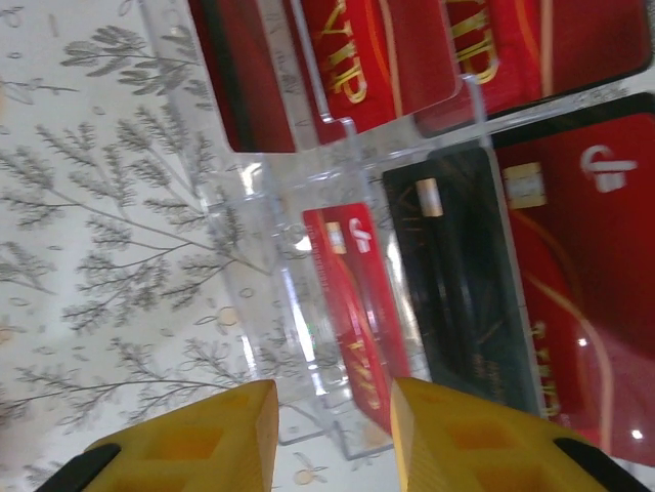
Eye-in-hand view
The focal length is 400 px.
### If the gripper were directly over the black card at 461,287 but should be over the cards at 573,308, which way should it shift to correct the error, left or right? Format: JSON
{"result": "right"}

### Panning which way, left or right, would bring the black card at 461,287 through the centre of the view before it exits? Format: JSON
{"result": "right"}

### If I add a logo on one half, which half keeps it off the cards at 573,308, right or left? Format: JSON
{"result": "left"}

